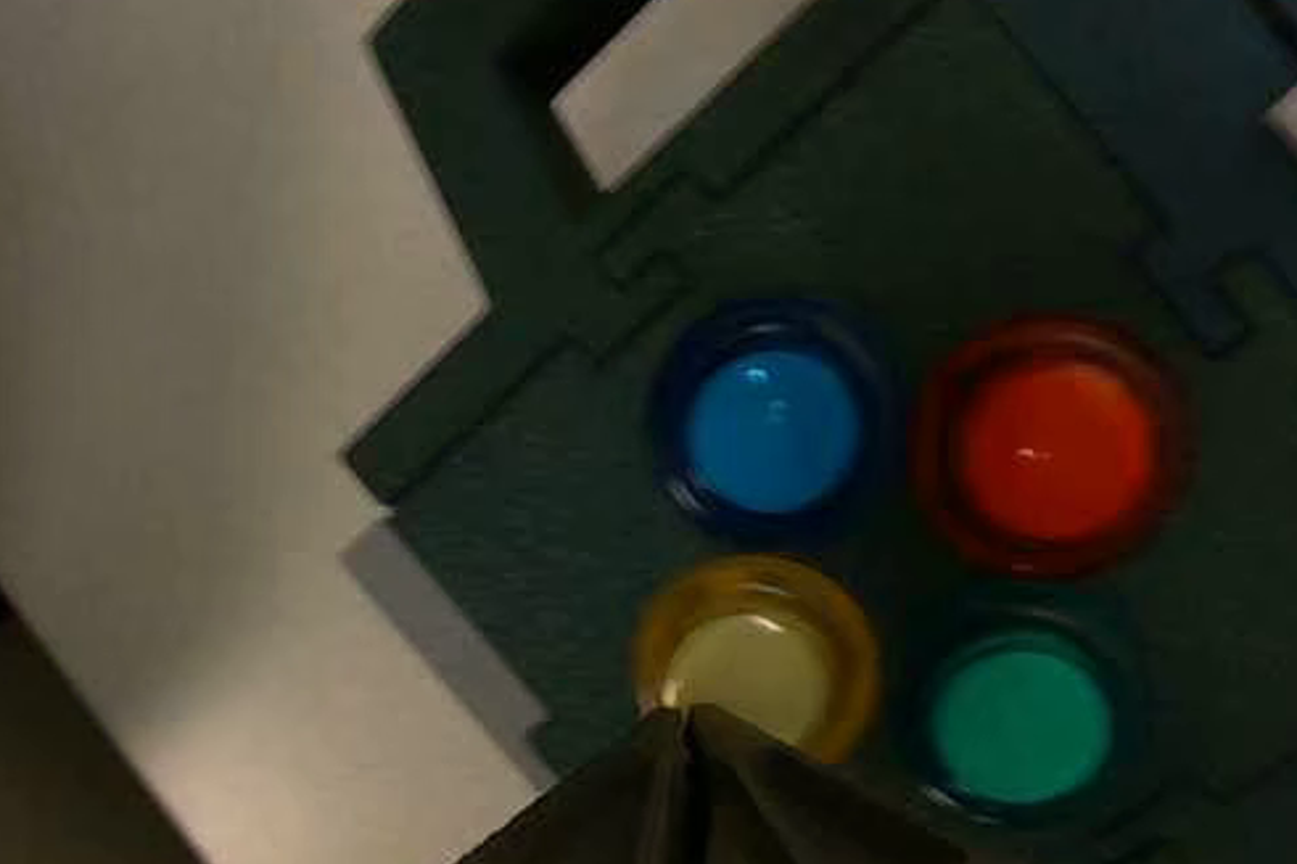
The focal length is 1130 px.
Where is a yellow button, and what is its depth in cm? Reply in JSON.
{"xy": [759, 651], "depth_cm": 14.5}
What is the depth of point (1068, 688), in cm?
13.7
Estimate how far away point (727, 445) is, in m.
0.14
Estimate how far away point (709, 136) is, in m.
0.14
